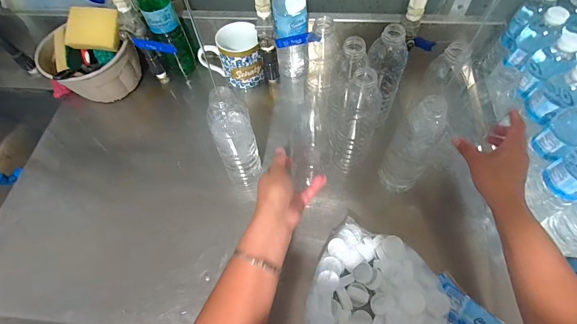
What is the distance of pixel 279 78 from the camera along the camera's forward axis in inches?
26.34

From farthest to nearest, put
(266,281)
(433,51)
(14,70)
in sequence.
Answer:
(14,70) → (433,51) → (266,281)

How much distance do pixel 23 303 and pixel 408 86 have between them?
0.735 m

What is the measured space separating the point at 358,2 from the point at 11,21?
2.451 feet

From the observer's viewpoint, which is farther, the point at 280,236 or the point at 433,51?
the point at 433,51

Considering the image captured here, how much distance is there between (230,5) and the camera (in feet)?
2.281

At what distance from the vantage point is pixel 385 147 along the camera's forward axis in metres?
0.532

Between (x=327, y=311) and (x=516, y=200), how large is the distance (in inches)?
11.05

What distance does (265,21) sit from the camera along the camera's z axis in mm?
541

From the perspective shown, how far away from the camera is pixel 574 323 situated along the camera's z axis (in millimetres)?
311

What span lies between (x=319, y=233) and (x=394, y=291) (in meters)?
0.144

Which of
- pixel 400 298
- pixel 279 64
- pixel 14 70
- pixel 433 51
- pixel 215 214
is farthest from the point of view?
pixel 14 70

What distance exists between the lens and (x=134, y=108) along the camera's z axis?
2.291 ft

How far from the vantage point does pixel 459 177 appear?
21.32 inches

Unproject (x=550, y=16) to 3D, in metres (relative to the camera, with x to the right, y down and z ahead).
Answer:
(0.419, -0.233, 0.499)

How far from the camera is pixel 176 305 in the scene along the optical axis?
47.7 centimetres

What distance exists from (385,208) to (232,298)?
0.308 meters

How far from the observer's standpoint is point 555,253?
1.148ft

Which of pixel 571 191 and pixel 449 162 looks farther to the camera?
pixel 449 162

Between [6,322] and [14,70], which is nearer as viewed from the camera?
[6,322]

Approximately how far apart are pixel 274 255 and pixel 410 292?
206mm

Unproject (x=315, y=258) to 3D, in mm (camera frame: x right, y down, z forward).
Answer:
(44, 158, 512)

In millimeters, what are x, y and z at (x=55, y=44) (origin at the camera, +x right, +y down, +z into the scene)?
(-454, -230, 607)
